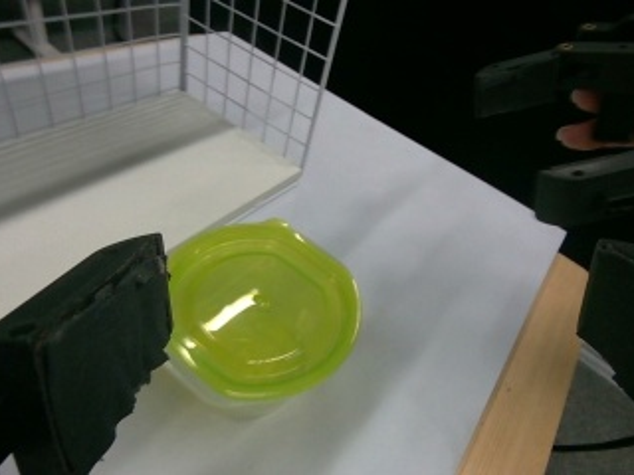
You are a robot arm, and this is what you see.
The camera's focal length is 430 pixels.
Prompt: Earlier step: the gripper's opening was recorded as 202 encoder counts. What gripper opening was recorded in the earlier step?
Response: The recorded gripper opening was 202 encoder counts.

Prompt: Do you think the lidded container at 258,307 or pixel 60,206 is closer to the camera?
Response: That's the lidded container at 258,307.

Prompt: What's the range from the camera to pixel 169,90?
Response: It's about 42.2 centimetres away.

Prompt: If you stretched a string from pixel 462,266 straight to the lidded container at 258,307, how long would it be?
Response: About 20.9 centimetres apart.

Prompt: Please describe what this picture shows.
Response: A round container with a translucent yellow-green lid rests on a white surface near a white wire grid, with dark gripper jaws visible at the edges of the view.

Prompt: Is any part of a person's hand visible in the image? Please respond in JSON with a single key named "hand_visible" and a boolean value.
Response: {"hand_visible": true}

Prompt: What's the camera depth reading for pixel 547,97?
Response: Somewhere near 20.8 centimetres.

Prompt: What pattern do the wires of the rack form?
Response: The wires form a grid of rectangular openings.

